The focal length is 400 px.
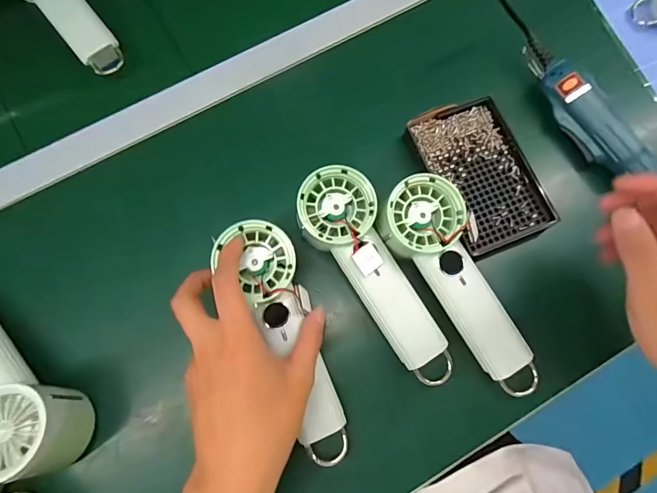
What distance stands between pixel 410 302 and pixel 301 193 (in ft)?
0.421

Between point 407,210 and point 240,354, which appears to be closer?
point 240,354

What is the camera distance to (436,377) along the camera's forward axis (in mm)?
333

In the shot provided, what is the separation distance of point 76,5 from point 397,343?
46.7 centimetres

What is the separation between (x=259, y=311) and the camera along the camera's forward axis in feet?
1.036

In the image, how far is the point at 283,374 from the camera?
0.893 feet

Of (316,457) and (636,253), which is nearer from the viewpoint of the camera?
(636,253)

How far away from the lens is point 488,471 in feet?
1.270

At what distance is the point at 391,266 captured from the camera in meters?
0.333

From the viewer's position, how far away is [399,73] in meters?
0.535

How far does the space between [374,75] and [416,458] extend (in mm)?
458

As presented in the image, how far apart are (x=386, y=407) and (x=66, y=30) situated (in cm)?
48.6

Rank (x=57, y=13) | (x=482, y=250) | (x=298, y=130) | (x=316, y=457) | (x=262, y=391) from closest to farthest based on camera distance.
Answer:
(x=262, y=391) < (x=316, y=457) < (x=482, y=250) < (x=57, y=13) < (x=298, y=130)

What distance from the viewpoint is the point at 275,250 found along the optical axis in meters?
0.321

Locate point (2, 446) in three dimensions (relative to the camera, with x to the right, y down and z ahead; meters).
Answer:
(-0.224, 0.137, 0.275)

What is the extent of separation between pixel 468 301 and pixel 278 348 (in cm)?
15.8

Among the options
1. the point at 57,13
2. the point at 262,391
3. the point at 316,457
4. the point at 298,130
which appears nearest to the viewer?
the point at 262,391

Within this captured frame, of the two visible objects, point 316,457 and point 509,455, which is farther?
point 509,455

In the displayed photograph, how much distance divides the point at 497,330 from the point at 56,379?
14.51 inches

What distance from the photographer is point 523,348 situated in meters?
0.328

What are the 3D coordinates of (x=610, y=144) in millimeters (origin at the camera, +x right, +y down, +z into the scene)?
(259, -93, 367)

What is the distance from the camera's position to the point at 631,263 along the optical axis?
0.267 meters

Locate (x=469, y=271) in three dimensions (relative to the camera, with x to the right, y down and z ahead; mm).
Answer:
(117, 21, 331)
